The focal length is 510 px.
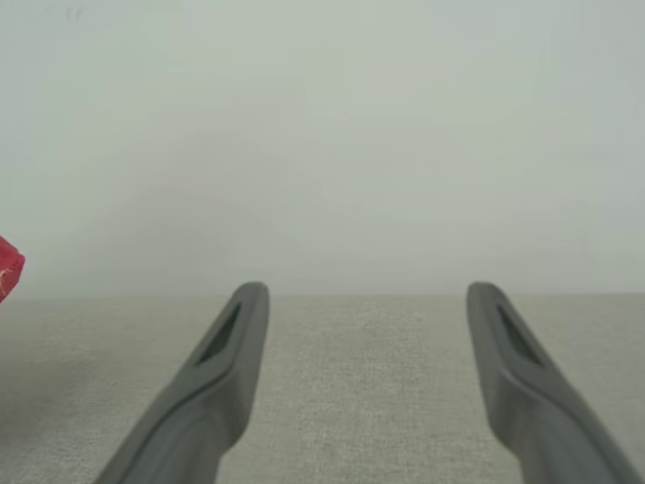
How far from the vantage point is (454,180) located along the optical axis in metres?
0.56

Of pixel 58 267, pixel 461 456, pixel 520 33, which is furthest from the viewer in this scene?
pixel 58 267

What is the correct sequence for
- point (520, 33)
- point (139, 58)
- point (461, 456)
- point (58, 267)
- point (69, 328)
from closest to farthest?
point (461, 456)
point (69, 328)
point (520, 33)
point (139, 58)
point (58, 267)

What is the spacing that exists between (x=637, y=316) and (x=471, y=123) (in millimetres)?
269

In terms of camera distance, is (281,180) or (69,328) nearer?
(69,328)

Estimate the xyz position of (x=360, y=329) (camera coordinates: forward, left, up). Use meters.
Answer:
(0.367, -0.029, -0.065)

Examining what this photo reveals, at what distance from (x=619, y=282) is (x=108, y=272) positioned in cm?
65.6

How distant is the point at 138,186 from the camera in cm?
63.5

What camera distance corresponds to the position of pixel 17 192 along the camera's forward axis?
0.68 metres

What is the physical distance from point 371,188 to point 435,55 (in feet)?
0.51

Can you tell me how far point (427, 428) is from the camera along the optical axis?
0.849 ft

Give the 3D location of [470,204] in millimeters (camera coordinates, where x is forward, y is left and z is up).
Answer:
(562, -170, 43)

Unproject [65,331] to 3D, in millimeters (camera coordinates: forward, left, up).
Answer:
(417, 209, -74)

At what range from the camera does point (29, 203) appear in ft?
2.23

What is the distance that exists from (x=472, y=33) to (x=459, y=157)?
0.12 meters

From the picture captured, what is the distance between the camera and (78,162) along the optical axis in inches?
25.23

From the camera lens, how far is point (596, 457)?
6.2 centimetres

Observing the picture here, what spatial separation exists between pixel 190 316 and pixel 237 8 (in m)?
0.33

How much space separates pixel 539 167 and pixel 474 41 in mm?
151

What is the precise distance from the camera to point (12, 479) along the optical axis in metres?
0.26

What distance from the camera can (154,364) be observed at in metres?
0.35

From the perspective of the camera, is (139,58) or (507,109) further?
(139,58)

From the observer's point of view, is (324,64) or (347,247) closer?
(324,64)
